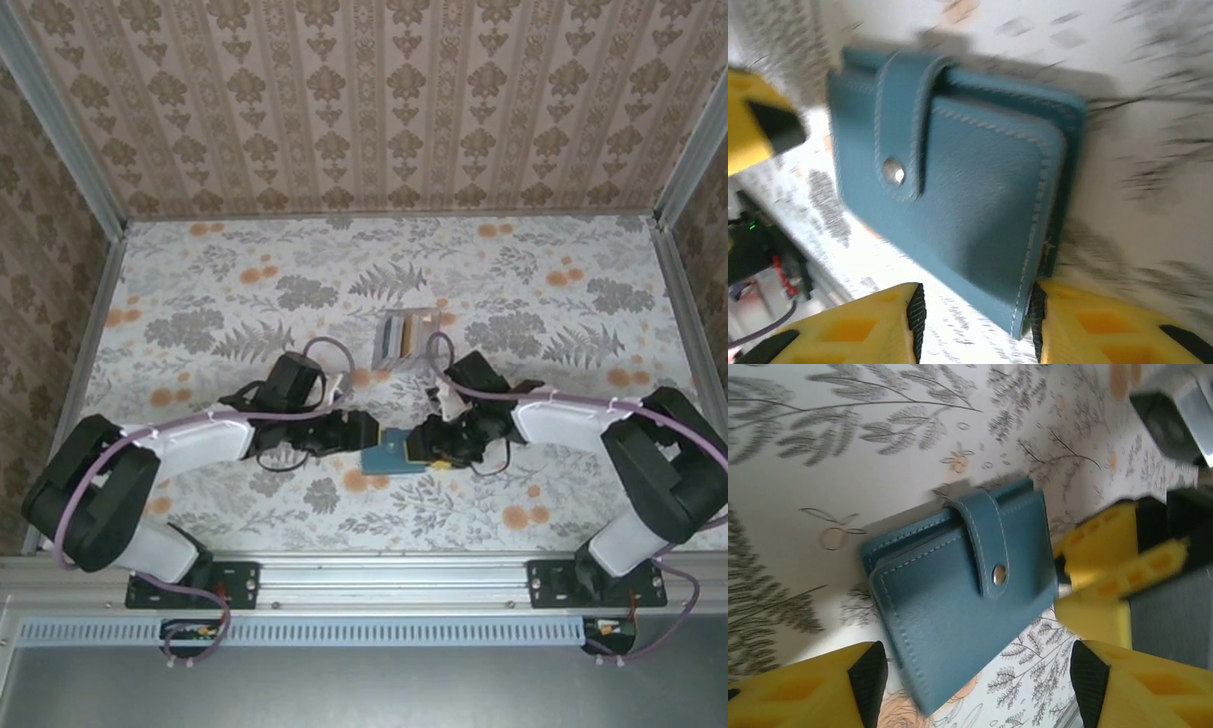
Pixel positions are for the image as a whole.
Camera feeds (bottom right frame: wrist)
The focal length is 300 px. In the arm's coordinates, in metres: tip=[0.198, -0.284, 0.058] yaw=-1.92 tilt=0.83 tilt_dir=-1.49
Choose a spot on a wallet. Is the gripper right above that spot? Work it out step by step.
Wallet: at (963, 591)
Where the gripper would land: (924, 628)
Gap right in the image ≈ 0.020 m
Gap up in the image ≈ 0.010 m
Image right, in the arm's axes = (cos(yaw), sin(yaw)) = (cos(-1.92), sin(-1.92)) = (-0.342, -0.940)
Image up, in the arm's axes = (-sin(yaw), cos(yaw)) = (0.940, -0.342)
Move = gap right · image right + gap up · image up = 0.020 · (-0.342, -0.940) + 0.010 · (0.940, -0.342) = (0.003, -0.022) m
Target = tip + move = (0.198, -0.284) + (0.003, -0.022) = (0.201, -0.306) m
Distance to move = √(0.003² + (-0.022)²) = 0.022 m
Lined up (within 0.02 m)? 0.022 ≥ 0.02, so no
